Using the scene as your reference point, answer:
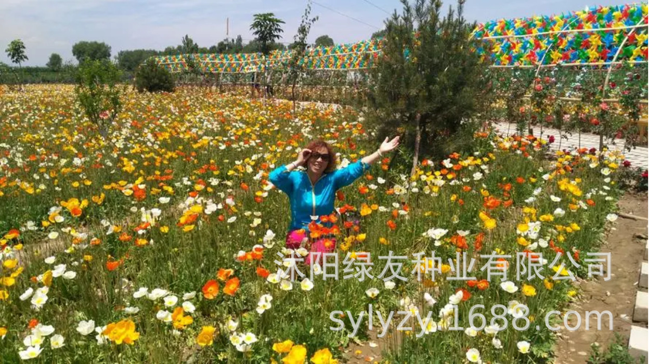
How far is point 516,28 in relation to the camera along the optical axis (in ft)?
44.9

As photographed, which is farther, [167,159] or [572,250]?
[167,159]

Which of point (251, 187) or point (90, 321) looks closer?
point (90, 321)

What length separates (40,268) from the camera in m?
3.11

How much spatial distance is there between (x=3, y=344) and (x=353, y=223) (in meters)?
2.19

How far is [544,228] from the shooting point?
12.3 feet

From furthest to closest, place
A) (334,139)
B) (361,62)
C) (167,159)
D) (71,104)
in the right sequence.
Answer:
(361,62)
(71,104)
(334,139)
(167,159)

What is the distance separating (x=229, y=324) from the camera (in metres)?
2.22

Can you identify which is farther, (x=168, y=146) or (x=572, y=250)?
(x=168, y=146)

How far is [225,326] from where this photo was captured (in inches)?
106

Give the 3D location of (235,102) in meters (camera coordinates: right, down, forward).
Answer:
(-2.55, -2.26, 13.51)

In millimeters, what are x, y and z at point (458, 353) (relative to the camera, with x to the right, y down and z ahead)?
(670, 861, 2377)

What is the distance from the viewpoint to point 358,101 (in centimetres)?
601

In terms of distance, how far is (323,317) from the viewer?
266 centimetres

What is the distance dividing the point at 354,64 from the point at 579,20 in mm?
9396

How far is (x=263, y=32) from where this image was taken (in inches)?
641

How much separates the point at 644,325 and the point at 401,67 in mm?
3494

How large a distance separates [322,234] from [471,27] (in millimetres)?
3857

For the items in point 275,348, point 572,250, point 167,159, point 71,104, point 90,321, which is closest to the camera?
point 275,348

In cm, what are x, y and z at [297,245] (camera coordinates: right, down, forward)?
(-20, 47, 348)

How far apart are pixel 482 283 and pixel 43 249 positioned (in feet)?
10.5

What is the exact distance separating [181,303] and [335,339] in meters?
1.02

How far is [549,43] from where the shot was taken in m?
12.2
